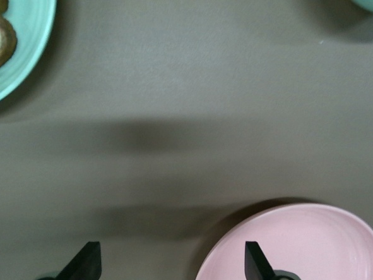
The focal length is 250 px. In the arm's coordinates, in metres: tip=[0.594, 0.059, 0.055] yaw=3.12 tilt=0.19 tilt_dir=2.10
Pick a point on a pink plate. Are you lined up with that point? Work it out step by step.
Pink plate: at (300, 256)
Where the gripper would land: (170, 205)
Error right in the image ≈ 0.131 m
Error up in the image ≈ -0.066 m
Image right, in the arm's axes = (cos(yaw), sin(yaw)) = (cos(3.12), sin(3.12)) = (-1.000, 0.022)
Image up, in the arm's axes = (-sin(yaw), cos(yaw)) = (-0.022, -1.000)
Move = error right × image right + error up × image up = 0.131 × (-1.000, 0.022) + (-0.066) × (-0.022, -1.000) = (-0.130, 0.069) m
Goal = tip + move = (0.594, 0.059) + (-0.130, 0.069) = (0.464, 0.128) m
Distance to move = √((-0.130)² + 0.069²) = 0.147 m
Lined up (within 0.02 m)? 0.147 ≥ 0.02, so no
